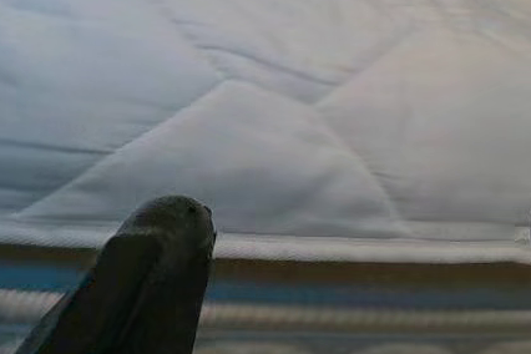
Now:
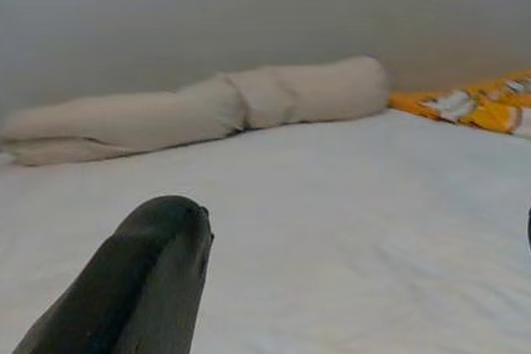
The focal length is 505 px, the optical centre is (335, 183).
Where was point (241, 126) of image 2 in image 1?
out of view
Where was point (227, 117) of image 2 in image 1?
out of view
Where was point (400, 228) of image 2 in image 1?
out of view
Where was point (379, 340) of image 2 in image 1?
out of view
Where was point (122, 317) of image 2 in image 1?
on the gripper
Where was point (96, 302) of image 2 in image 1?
on the gripper
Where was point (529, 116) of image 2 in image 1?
out of view
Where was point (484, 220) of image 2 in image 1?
out of view
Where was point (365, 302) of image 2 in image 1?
out of view
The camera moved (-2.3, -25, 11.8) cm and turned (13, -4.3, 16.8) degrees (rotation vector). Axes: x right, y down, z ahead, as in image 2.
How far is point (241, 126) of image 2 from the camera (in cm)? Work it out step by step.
Match in image 1: out of view, so can't triangulate
Depth by eye ≈ 110.9 cm
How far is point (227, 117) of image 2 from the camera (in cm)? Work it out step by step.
Match in image 1: out of view, so can't triangulate
Depth by eye ≈ 107.4 cm
